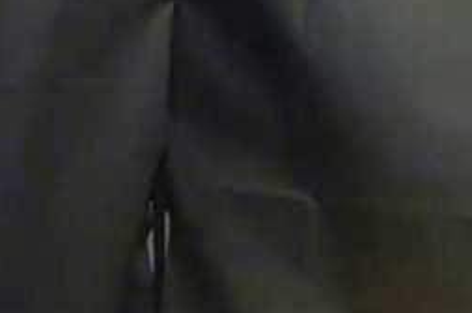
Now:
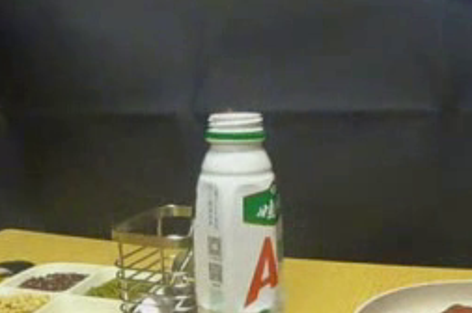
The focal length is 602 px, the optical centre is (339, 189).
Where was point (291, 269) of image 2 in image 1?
out of view
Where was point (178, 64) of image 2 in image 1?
out of view
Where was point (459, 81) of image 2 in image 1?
out of view
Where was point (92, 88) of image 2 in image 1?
[440, 182]
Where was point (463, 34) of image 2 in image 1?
out of view
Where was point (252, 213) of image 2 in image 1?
out of view
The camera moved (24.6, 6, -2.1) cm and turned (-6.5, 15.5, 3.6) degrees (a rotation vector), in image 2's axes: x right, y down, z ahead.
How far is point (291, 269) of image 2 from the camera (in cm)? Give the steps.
In image 1: out of view, so can't triangulate
Estimated depth ≈ 65.5 cm
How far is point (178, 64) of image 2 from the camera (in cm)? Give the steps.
In image 1: out of view, so can't triangulate
Estimated depth ≈ 71.1 cm
